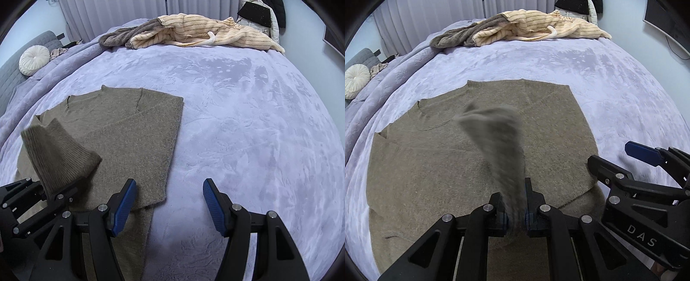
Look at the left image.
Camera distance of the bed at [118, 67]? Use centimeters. 30.1 cm.
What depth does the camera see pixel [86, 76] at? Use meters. 0.319 m.
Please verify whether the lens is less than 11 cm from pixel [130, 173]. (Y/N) N.
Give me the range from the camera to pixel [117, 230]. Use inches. 2.5 in.
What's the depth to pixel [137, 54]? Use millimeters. 309 mm.
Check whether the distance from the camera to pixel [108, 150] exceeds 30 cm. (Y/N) N.
